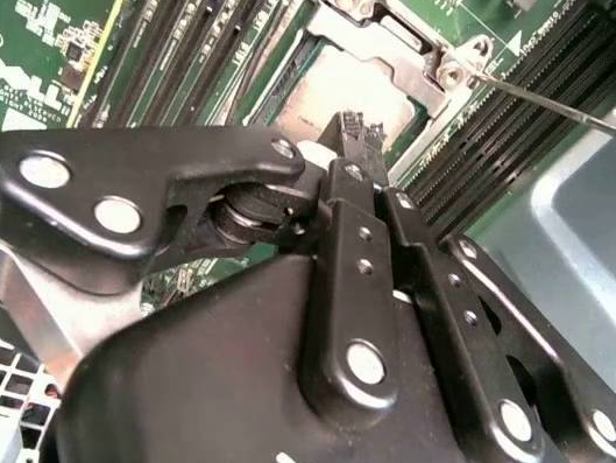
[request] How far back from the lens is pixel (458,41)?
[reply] Approximately 16.2 cm.
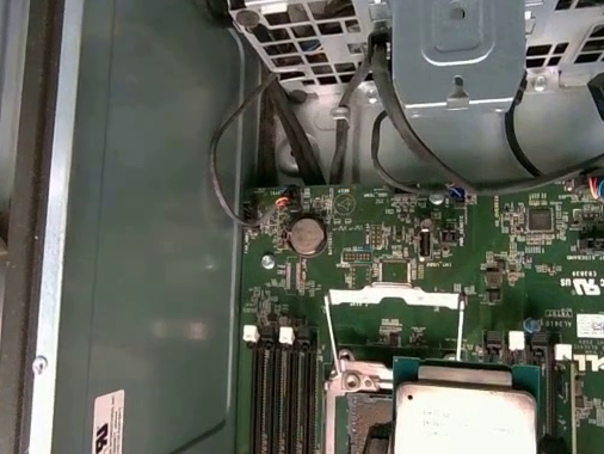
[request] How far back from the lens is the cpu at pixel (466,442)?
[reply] Approximately 13.4 cm.
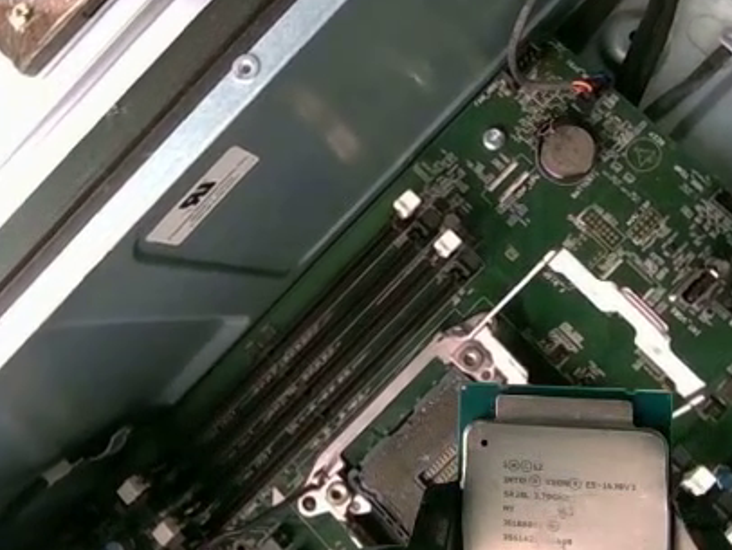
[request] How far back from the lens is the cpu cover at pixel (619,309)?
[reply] Approximately 25.1 cm.
